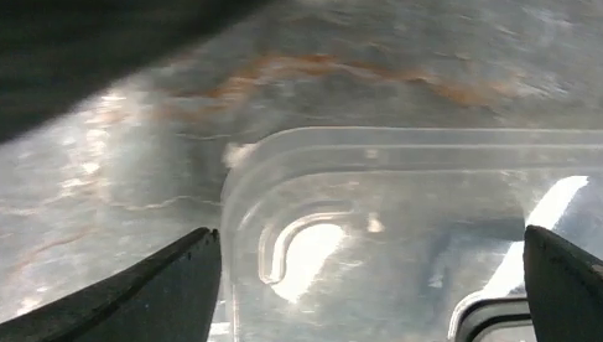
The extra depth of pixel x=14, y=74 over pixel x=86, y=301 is 45 millimeters.
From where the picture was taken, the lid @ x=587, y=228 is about 175 millimeters away.
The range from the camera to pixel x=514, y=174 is 164 millimeters.
